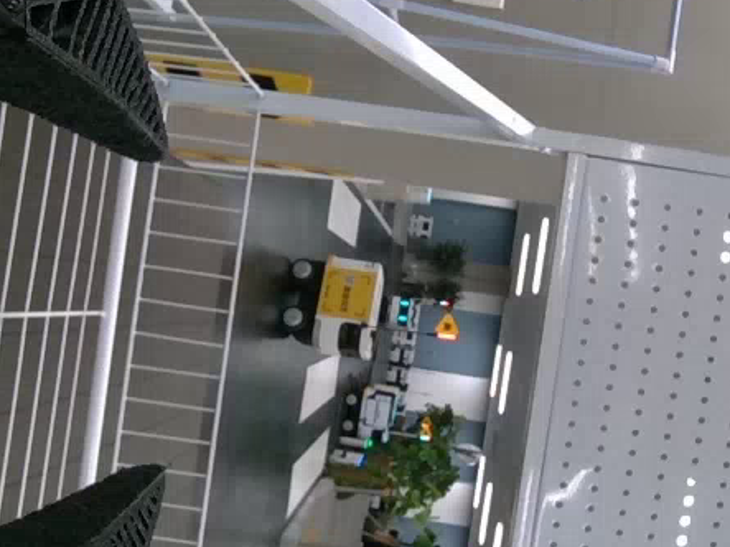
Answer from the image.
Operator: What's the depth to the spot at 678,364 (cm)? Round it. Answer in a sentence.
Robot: The depth of the spot at 678,364 is 48 cm.
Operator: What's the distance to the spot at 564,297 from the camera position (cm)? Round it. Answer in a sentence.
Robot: Measured from the camera, the spot at 564,297 is 49 cm away.
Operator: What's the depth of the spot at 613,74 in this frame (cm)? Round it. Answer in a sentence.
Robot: The spot at 613,74 has a depth from the camera of 148 cm.
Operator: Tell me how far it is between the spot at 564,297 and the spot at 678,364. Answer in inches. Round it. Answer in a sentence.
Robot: The spot at 678,364 lies at a distance from the spot at 564,297 of about 4 in.
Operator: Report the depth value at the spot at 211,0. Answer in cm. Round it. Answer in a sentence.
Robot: Relative to the camera, the spot at 211,0 sits at a depth of 163 cm.
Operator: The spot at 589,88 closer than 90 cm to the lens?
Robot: No
